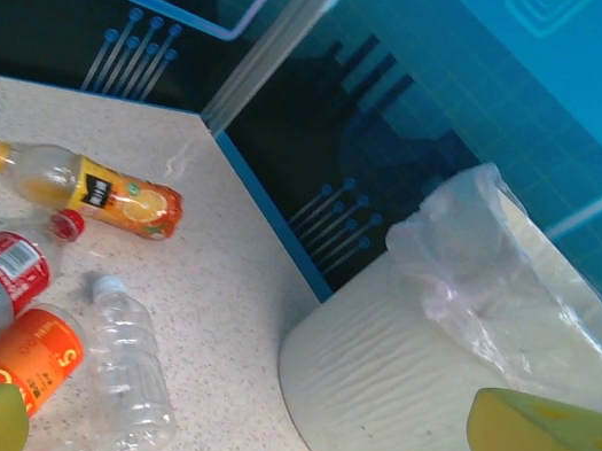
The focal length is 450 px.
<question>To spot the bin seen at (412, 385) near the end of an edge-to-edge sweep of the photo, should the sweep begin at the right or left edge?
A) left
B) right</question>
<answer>A)</answer>
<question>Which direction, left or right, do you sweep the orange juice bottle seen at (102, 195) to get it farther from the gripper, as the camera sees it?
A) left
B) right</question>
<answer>A)</answer>
